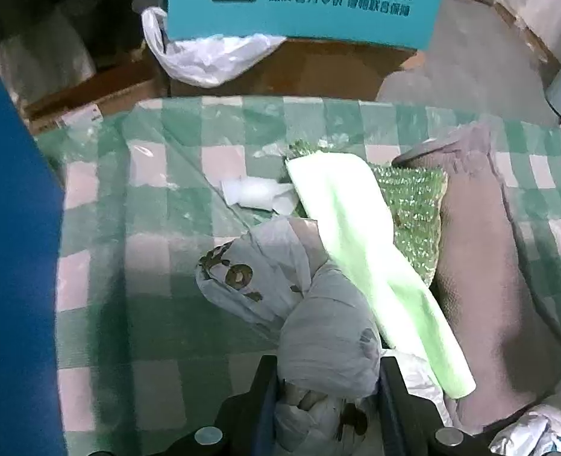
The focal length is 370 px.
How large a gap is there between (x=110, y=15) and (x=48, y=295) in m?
0.673

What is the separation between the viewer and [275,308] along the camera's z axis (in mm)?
115

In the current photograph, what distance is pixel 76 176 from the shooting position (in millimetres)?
228

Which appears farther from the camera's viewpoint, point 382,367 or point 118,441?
point 118,441

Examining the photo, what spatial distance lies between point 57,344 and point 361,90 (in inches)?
21.25

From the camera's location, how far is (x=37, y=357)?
15.3 centimetres

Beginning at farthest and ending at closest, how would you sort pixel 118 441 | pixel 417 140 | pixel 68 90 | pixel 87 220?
1. pixel 68 90
2. pixel 417 140
3. pixel 87 220
4. pixel 118 441

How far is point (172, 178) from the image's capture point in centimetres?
22.7

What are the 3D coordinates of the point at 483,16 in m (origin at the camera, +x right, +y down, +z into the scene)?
(0.849, -0.977, 1.264)

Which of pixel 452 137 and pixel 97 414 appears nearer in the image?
pixel 97 414

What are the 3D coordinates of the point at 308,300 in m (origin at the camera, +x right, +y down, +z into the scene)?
(0.008, 0.022, 0.112)

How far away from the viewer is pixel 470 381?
18.1 cm

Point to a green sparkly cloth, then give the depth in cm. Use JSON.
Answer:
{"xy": [419, 208], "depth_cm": 20.5}

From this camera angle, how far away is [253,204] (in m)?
0.227

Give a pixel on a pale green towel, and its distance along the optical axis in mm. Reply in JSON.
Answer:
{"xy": [364, 250], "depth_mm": 199}

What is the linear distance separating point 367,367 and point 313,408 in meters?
0.020

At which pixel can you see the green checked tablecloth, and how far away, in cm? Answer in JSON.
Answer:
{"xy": [159, 238], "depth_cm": 20.6}

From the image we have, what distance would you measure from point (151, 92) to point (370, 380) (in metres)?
0.600

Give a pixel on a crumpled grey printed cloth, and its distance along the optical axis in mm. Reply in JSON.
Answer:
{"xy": [310, 323], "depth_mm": 105}

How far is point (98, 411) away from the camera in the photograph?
162 millimetres

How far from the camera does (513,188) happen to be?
28.3 cm
